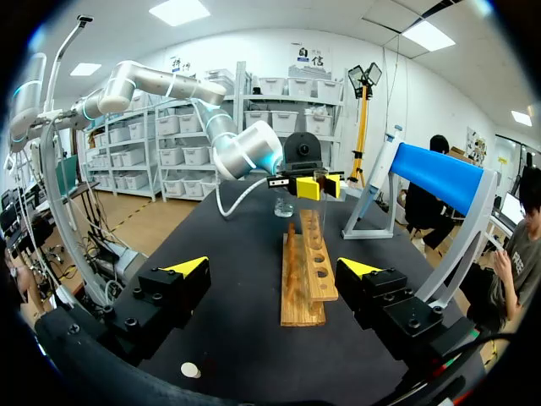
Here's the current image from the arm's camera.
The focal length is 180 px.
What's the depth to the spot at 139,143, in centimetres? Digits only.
241

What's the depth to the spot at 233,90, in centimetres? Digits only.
187

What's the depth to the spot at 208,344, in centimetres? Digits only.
18

